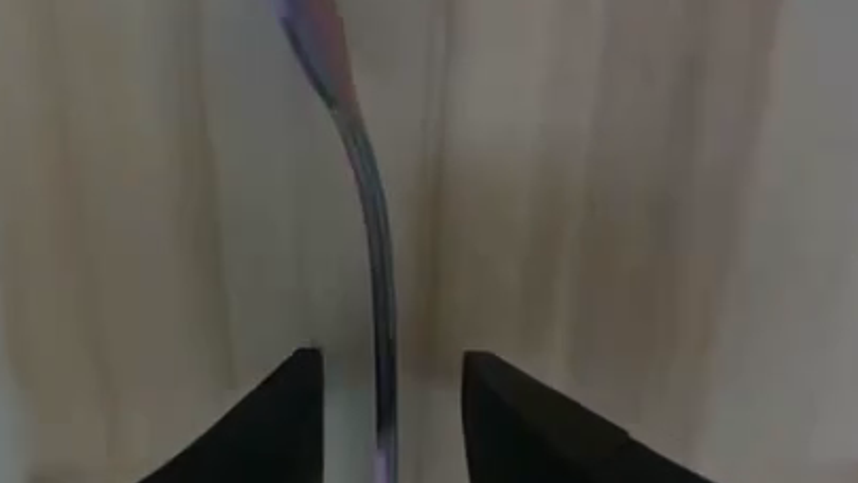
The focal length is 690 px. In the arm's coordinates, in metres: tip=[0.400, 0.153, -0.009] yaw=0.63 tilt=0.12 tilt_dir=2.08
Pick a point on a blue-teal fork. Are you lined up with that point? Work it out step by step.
Blue-teal fork: pixel (323, 26)
Where the gripper would land: (408, 379)
Offset right in the picture ~ -0.014 m
Offset up in the picture ~ 0.054 m
Picture right, in the arm's axes = (cos(yaw), sin(yaw)) = (cos(0.63), sin(0.63)) = (0.808, 0.589)
Picture up, in the arm's axes = (-sin(yaw), cos(yaw)) = (-0.589, 0.808)
Move = offset right * picture right + offset up * picture up = -0.014 * (0.808, 0.589) + 0.054 * (-0.589, 0.808) = (-0.043, 0.035) m
Goal = tip + move = (0.400, 0.153) + (-0.043, 0.035) = (0.357, 0.188) m
Length of the move = sqrt((-0.043)**2 + 0.035**2) = 0.055 m
Lined up (within 0.02 m)? 0.055 >= 0.02, so no
